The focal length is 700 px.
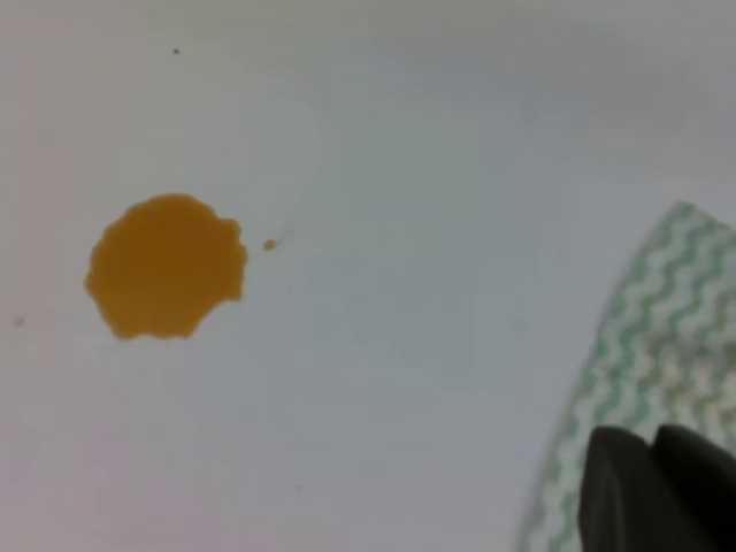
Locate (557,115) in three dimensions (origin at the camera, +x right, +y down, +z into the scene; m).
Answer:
(0.108, -0.097, 0.377)

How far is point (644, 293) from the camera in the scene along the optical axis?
1.198 ft

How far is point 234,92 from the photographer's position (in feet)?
1.265

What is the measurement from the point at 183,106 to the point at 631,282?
0.256 m

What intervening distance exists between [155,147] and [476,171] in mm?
173

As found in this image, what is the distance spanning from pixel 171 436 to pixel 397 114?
20.6 cm

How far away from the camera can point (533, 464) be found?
1.140ft

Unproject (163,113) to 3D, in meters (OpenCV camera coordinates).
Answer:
(-0.104, -0.099, 0.381)

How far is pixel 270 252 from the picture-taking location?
371 mm

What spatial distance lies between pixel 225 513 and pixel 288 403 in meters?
0.059

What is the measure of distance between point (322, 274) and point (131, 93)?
0.471 ft

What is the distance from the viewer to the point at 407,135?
38.2 cm

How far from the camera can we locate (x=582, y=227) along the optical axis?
369 mm

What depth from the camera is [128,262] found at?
14.15 inches

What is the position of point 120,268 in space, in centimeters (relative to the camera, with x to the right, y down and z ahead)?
(-12.0, -1.4, 35.9)

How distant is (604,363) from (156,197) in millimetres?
247

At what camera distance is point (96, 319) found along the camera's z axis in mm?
352

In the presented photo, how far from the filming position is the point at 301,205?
0.377 metres
